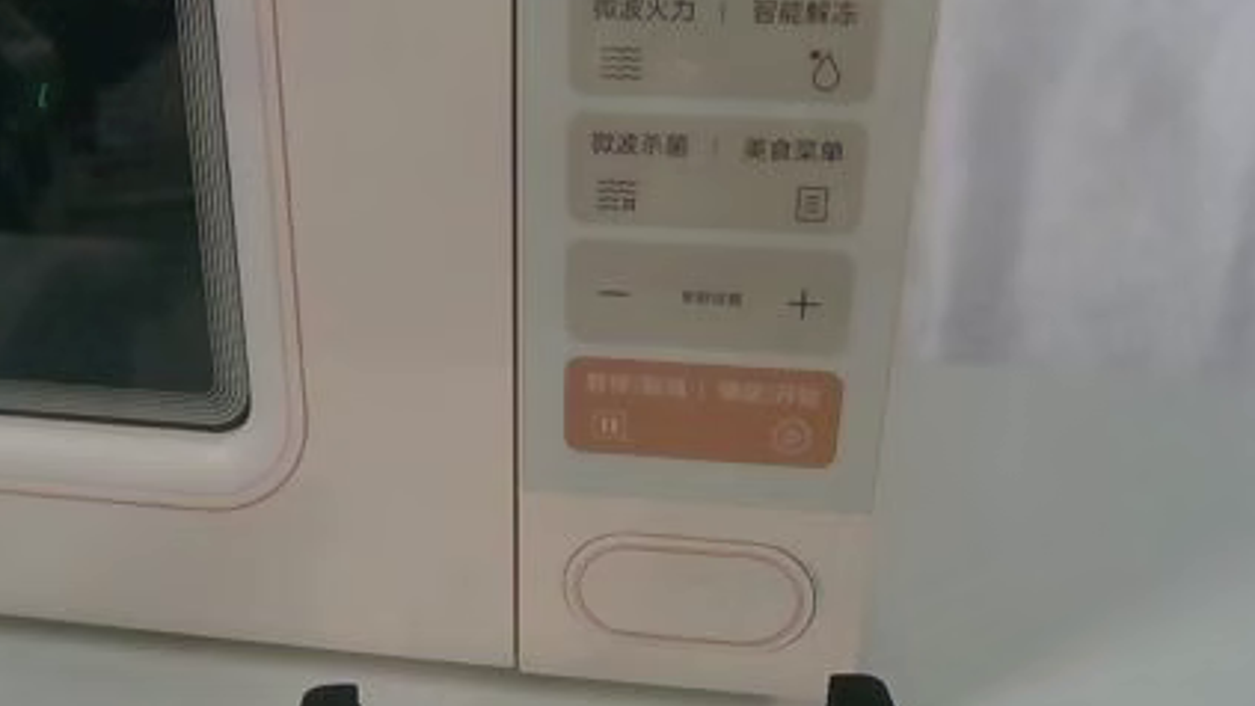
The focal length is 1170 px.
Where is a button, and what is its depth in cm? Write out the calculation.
Pixel: (689, 591)
Edges: (564, 582), (813, 599)
Size in pixels = √((813 − 564)² + (599 − 582)²) = 250 px
Actual size ≈ 5.7 cm
Depth = focal length × actual size ÷ size in pixels = 1170 × 5.7 ÷ 250 = 26.7 cm
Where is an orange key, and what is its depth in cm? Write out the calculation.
Pixel: (704, 413)
Edges: (566, 403), (838, 420)
Size in pixels = √((838 − 566)² + (420 − 403)²) = 273 px
Actual size ≈ 5.8 cm
Depth = focal length × actual size ÷ size in pixels = 1170 × 5.8 ÷ 273 = 24.9 cm
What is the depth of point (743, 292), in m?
0.240
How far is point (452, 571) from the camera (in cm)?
27.8
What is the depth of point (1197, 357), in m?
0.549
